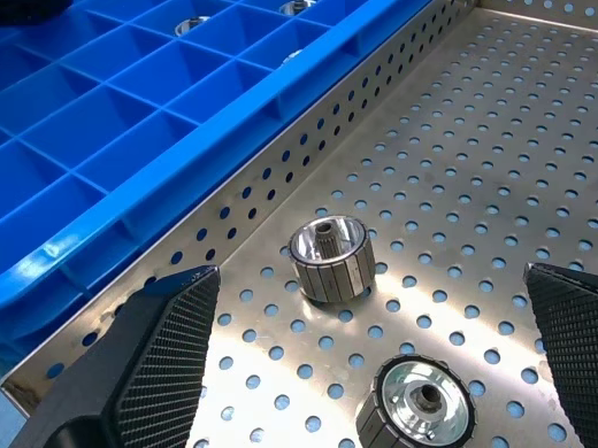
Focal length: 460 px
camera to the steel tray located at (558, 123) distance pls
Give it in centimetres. 28.7cm
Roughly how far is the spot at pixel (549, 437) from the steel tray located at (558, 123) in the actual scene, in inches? 8.0in
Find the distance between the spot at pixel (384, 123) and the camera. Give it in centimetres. 30.5cm
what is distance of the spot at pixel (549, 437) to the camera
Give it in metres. 0.167m
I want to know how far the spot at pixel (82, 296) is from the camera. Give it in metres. 0.181m
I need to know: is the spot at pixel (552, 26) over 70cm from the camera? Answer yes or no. no
